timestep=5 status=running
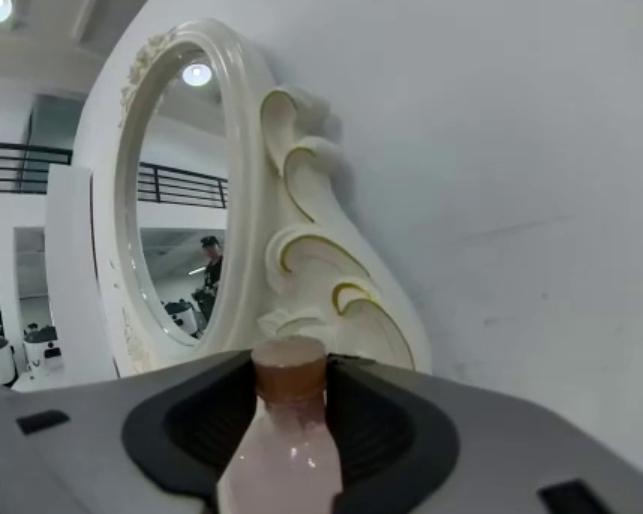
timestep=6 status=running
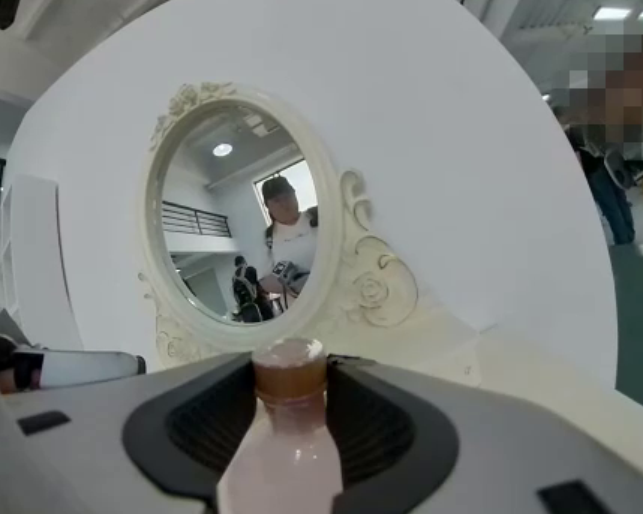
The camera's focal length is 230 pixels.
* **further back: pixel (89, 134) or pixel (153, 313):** pixel (89, 134)
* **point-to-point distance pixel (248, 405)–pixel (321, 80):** 59.8 centimetres
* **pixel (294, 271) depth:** 48.2 centimetres
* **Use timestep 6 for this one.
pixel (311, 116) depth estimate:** 44.4 centimetres
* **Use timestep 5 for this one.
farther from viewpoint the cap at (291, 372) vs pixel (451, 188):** pixel (451, 188)
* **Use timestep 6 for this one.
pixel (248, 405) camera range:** 9.7 centimetres
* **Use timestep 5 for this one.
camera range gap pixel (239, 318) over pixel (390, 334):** 6.0 centimetres
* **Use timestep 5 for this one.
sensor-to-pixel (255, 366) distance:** 9.9 centimetres
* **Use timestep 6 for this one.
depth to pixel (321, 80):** 44.3 centimetres
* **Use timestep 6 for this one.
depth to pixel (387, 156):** 42.9 centimetres
